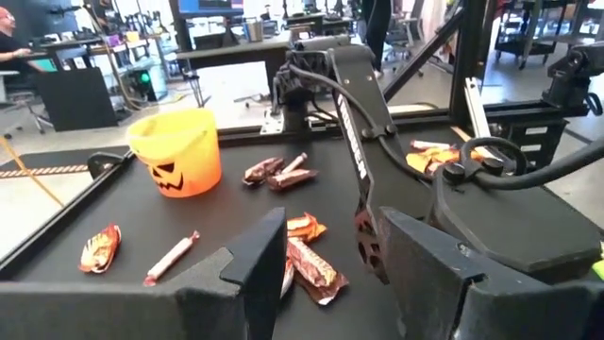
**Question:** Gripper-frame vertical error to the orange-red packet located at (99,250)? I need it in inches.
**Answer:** It's 6.7 inches down in the gripper's frame.

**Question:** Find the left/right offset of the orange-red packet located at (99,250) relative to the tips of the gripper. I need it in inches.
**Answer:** Probably 10.8 inches left.

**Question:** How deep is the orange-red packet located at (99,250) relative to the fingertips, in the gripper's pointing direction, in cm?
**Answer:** 23.4 centimeters more.

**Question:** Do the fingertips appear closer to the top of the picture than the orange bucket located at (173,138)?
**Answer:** No.

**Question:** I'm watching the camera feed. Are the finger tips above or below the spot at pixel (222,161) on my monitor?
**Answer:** In the picture, the finger tips are below the spot at pixel (222,161).

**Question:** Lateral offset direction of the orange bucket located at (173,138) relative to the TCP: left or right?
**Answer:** left

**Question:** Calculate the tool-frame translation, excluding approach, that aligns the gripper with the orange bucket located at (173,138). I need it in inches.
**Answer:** The gripper should go 8.2 inches left and 2.1 inches down.

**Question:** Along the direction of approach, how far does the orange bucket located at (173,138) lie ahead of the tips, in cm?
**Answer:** Around 35.0 centimeters forward.

